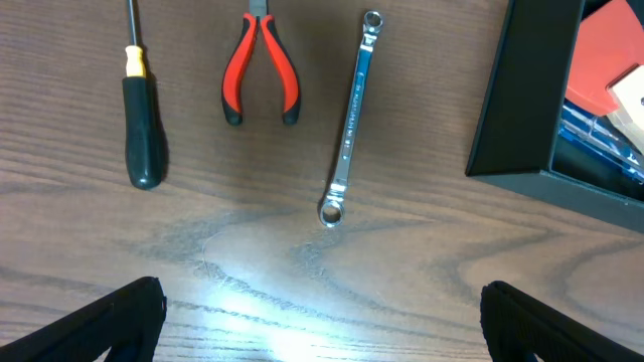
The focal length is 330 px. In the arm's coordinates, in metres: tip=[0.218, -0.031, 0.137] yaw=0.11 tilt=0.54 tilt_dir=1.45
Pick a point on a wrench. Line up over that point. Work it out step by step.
Wrench: at (332, 205)
Spot straight below the gripper: (295, 241)
Offset right in the picture ≈ 0.027 m
Offset up in the picture ≈ 0.026 m
Picture right, in the arm's axes = (cos(yaw), sin(yaw)) = (cos(0.11), sin(0.11)) = (0.994, 0.110)
Picture up, in the arm's axes = (-sin(yaw), cos(yaw)) = (-0.110, 0.994)
Move = offset right * picture right + offset up * picture up = 0.027 * (0.994, 0.110) + 0.026 * (-0.110, 0.994) = (0.024, 0.029) m
Goal = tip + move = (0.218, -0.031) + (0.024, 0.029) = (0.242, -0.002) m
Length of the move = sqrt(0.024^2 + 0.029^2) = 0.038 m
Lined up to begin with (within 0.02 m)? 0.038 >= 0.02, so no
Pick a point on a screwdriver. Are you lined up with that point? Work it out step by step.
Screwdriver: at (144, 136)
Spot straight below the gripper: (295, 241)
Offset right in the picture ≈ -0.102 m
Offset up in the picture ≈ 0.070 m
Picture right, in the arm's axes = (cos(yaw), sin(yaw)) = (cos(0.11), sin(0.11)) = (0.994, 0.110)
Picture up, in the arm's axes = (-sin(yaw), cos(yaw)) = (-0.110, 0.994)
Move = offset right * picture right + offset up * picture up = -0.102 * (0.994, 0.110) + 0.070 * (-0.110, 0.994) = (-0.109, 0.058) m
Goal = tip + move = (0.218, -0.031) + (-0.109, 0.058) = (0.109, 0.027) m
Length of the move = sqrt((-0.109)^2 + 0.058^2) = 0.123 m
Lined up (within 0.02 m)? 0.123 >= 0.02, so no
